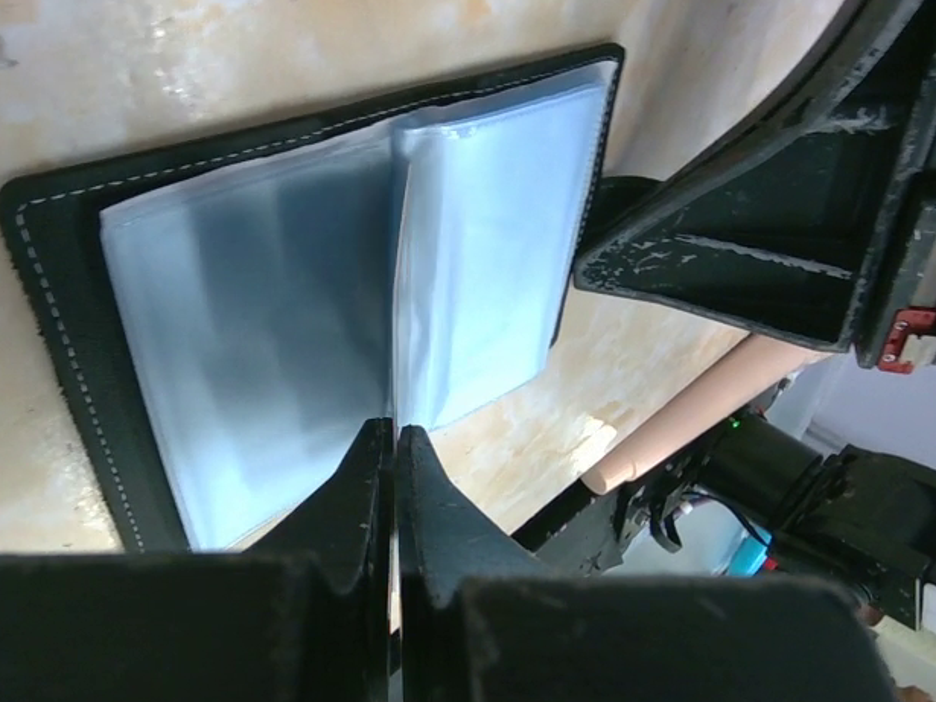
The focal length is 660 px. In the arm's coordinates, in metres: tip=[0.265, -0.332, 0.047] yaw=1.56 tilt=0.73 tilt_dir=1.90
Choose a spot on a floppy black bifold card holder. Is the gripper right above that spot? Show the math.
Floppy black bifold card holder: at (52, 203)
Spot straight below the gripper: (321, 381)
Gap right in the picture ≈ -0.049 m
Gap up in the picture ≈ 0.061 m
Picture right, in the arm's axes = (cos(yaw), sin(yaw)) = (cos(1.56), sin(1.56)) = (0.011, 1.000)
Picture up, in the arm's axes = (-sin(yaw), cos(yaw)) = (-1.000, 0.011)
Move = gap right * picture right + gap up * picture up = -0.049 * (0.011, 1.000) + 0.061 * (-1.000, 0.011) = (-0.062, -0.048) m
Goal = tip + move = (0.265, -0.332) + (-0.062, -0.048) = (0.203, -0.380) m
Length of the move = sqrt((-0.062)^2 + (-0.048)^2) = 0.078 m
Lined up (within 0.02 m)? 0.078 >= 0.02, so no
